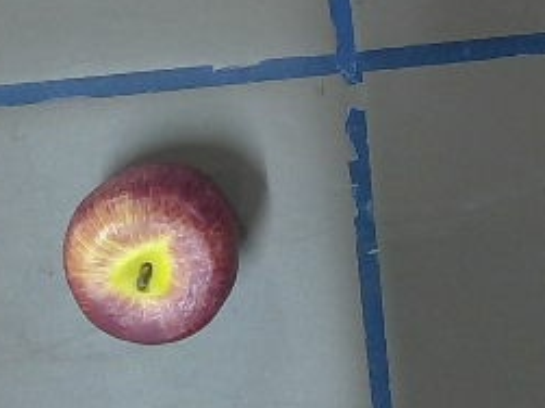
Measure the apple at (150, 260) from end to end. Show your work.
Actual span ≈ 7.6 cm
Edge pixels: (150, 163), (150, 343)
Span in the image = 343 - 163 = 180 px
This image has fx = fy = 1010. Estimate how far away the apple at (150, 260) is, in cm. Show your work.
Distance from the camera = focal length × actual span / span in the image = 1010 × 7.6 / 180 = 42.6 cm
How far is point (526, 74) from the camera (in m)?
0.472
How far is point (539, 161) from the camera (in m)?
0.477
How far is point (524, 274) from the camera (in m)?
0.484
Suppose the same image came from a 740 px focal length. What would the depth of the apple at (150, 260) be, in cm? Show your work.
Distance from the camera = focal length × actual span / span in the image = 740 × 7.6 / 180 = 31.2 cm
